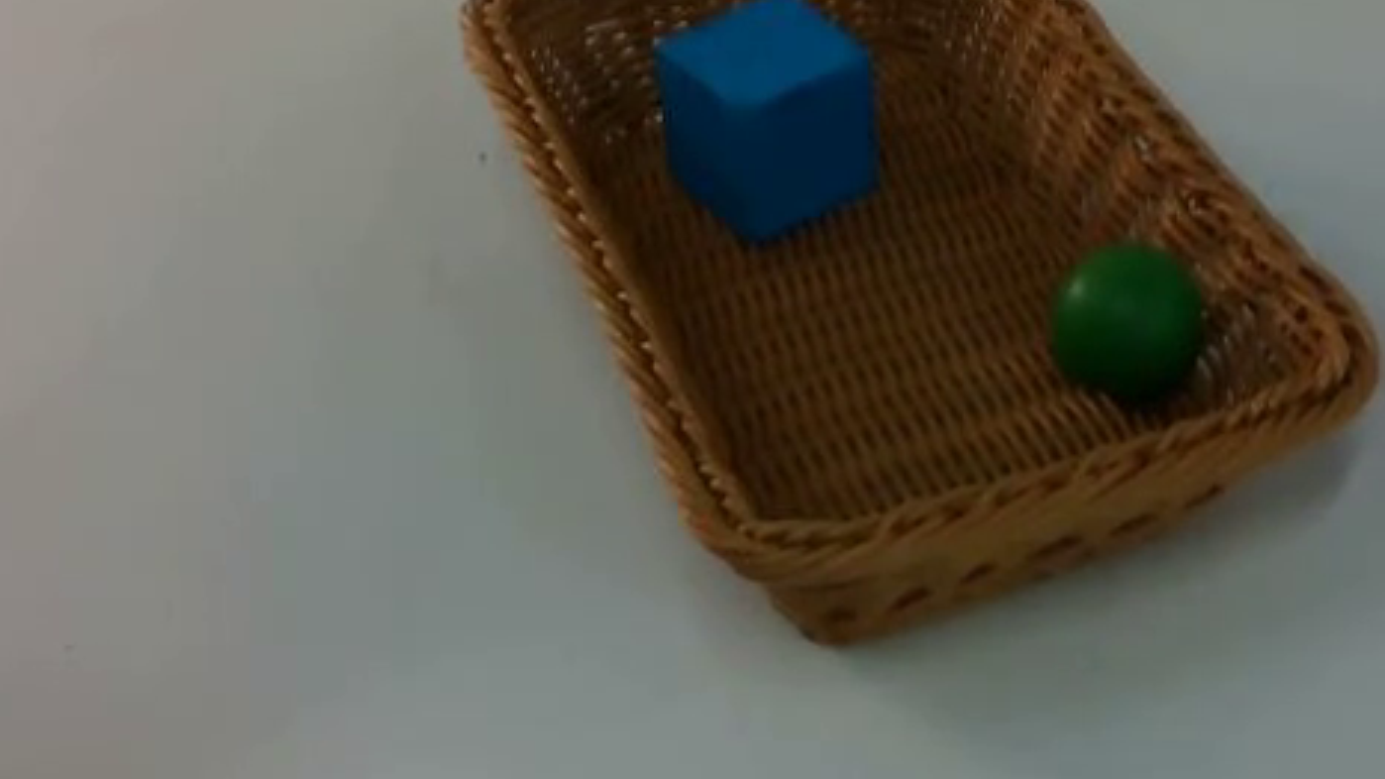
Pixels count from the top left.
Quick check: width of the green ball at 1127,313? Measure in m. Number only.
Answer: 0.041
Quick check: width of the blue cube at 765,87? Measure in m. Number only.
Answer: 0.073
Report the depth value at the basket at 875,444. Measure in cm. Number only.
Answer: 52.3
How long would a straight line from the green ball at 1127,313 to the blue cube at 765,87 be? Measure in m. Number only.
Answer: 0.134
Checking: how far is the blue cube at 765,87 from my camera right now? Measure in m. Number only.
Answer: 0.548
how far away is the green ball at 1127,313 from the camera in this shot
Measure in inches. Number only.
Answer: 19.8
